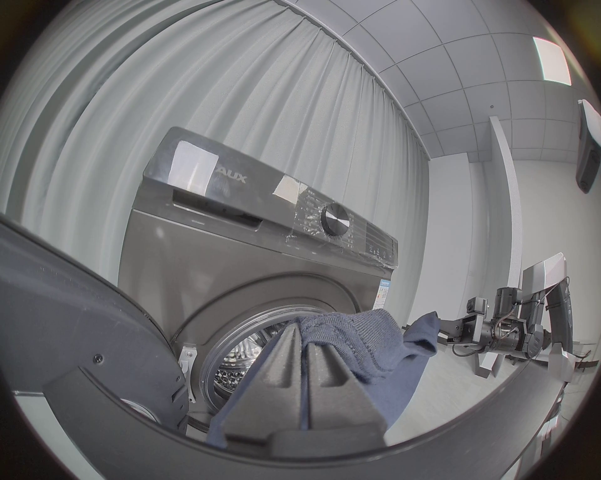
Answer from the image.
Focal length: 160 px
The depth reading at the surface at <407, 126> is seventy-three inches.
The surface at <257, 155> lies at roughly twenty-nine inches from the camera.
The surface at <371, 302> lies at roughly sixteen inches from the camera.
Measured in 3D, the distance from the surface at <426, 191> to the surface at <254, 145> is one hundred seven inches.
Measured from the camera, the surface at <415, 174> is seventy-four inches away.
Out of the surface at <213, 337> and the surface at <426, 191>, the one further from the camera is the surface at <426, 191>.
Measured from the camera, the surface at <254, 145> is twenty-eight inches away.
